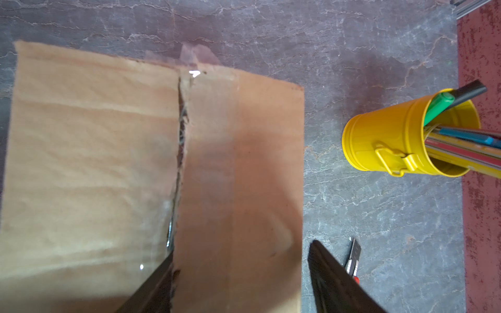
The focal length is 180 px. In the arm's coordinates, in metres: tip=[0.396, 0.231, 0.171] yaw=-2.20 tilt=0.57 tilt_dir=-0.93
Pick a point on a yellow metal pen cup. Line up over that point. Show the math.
Yellow metal pen cup: at (383, 136)
Spot straight below the gripper: (224, 199)
Gap right in the image: about 0.198 m
Gap up in the image: about 0.078 m
Image right, in the arm's axes = (cos(yaw), sin(yaw)) = (cos(-2.20), sin(-2.20)) = (-0.589, -0.808)
Image up, in the arm's axes = (-sin(yaw), cos(yaw)) = (0.808, -0.589)
Move = gap right * image right + gap up * image up = 0.198 * (-0.589, -0.808) + 0.078 * (0.808, -0.589) = (-0.054, -0.206) m
Goal = tip + move = (0.396, 0.231) + (-0.054, -0.206) = (0.342, 0.025) m
Length of the move = sqrt((-0.054)^2 + (-0.206)^2) = 0.213 m
Lined up already (within 0.02 m)? 0.213 >= 0.02, so no
